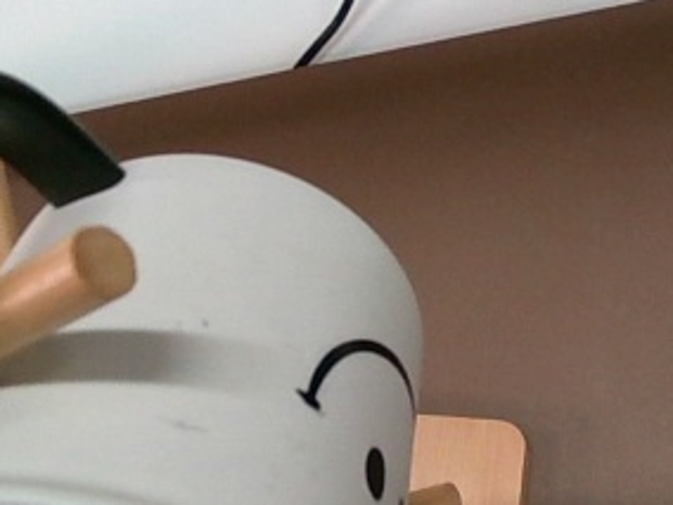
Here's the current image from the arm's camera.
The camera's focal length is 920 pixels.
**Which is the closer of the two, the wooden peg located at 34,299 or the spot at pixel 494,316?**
wooden peg located at 34,299

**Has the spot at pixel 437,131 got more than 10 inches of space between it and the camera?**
Yes.

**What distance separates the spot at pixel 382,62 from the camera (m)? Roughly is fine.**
0.53

